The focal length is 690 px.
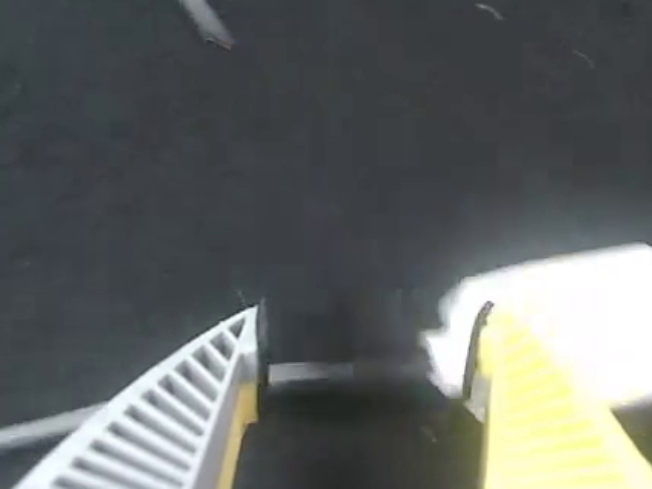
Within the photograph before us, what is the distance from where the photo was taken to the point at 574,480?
88 mm

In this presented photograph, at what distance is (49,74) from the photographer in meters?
0.18

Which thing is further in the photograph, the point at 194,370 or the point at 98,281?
the point at 98,281

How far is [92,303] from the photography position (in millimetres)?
158

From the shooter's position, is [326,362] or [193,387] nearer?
[193,387]

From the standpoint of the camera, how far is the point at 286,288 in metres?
0.17

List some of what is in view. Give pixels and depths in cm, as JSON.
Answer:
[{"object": "socket", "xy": [590, 318], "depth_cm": 15.0}]

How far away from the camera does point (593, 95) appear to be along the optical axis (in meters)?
0.20

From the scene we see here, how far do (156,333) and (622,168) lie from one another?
0.13 meters

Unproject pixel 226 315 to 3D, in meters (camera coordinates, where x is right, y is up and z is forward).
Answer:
(-0.023, -0.016, 0.161)

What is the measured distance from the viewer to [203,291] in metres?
0.16

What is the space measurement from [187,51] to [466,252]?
0.09 metres

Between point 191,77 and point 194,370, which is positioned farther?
point 191,77

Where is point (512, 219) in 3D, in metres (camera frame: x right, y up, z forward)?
(0.048, 0.007, 0.179)

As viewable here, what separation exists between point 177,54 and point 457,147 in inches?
3.11

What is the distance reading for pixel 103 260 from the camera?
0.16 metres

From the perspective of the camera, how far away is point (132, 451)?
0.295 feet

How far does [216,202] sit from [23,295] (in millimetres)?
48
